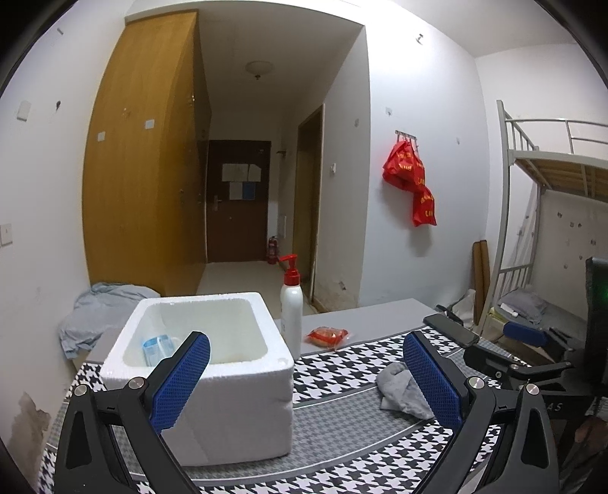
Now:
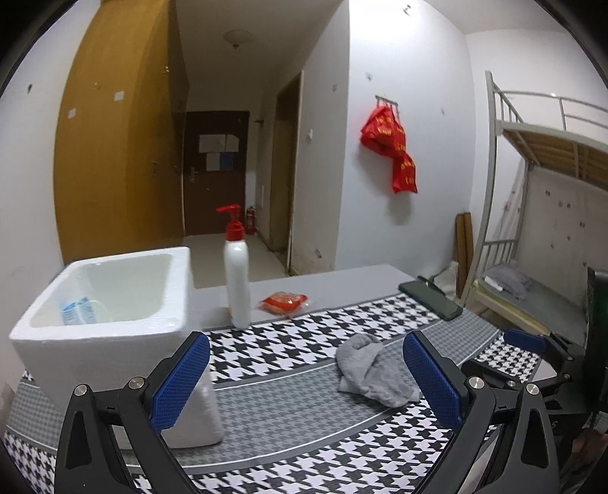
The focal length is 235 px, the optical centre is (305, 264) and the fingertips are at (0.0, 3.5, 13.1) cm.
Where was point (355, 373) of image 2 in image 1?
[394, 393]
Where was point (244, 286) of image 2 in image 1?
[300, 323]
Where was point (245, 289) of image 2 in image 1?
[300, 326]
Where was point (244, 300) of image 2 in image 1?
[298, 336]
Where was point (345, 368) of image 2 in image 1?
[386, 390]
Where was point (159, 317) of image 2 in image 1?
[270, 358]
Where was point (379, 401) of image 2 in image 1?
[414, 415]
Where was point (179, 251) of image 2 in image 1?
[253, 297]
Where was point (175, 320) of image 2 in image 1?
[285, 360]
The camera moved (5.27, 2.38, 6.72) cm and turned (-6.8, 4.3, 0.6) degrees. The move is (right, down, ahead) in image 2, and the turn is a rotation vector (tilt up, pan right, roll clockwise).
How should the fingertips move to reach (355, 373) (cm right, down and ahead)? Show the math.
In image 1: (394, 393)
Lens distortion: too large to triangulate
Depth ≈ 26.4 cm
Right of the camera ≈ 6.1 cm
Down from the camera ≈ 13.5 cm
Offset = (right, down, depth) - fingertips = (6.1, 13.5, 26.4) - (0.0, 3.5, 13.1) = (6.1, 10.0, 13.3) cm
Between the fingers? no
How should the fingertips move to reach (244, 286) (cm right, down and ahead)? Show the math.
In image 1: (300, 323)
Lens distortion: small
Without the rotation = (300, 323) rotated by (6.8, -4.3, -0.6) degrees = (283, 294)
Shift in x = 283 - 244 = 39 px
Pixels from centre = 283 - 305 = -22 px
Depth = (focal length · move right - pixels from centre · move ahead) / shift = (235 · 5.27 - (-22) · 6.72) / 39 = (1238.45 - (-147.84)) / 39 = 1386.29 / 39 = 35.5 cm
Right of the camera ≈ -9.5 cm
Down from the camera ≈ 3.4 cm
Offset = (right, down, depth) - fingertips = (-9.5, 3.4, 35.5) - (0.0, 3.5, 13.1) = (-9.5, -0.1, 22.4) cm
Between the fingers? no
